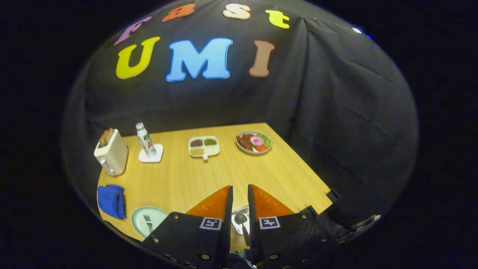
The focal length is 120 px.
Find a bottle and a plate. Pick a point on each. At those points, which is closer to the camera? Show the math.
Bottle: pixel (143, 135), depth ≈ 38.6 cm
Plate: pixel (267, 142), depth ≈ 68.0 cm
Depths: 38.6 < 68.0
Closer to the camera: bottle
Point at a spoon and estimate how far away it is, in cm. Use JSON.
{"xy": [239, 218], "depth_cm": 29.6}
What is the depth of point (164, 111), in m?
0.547
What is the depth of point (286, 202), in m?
0.366
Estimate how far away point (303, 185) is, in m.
0.444
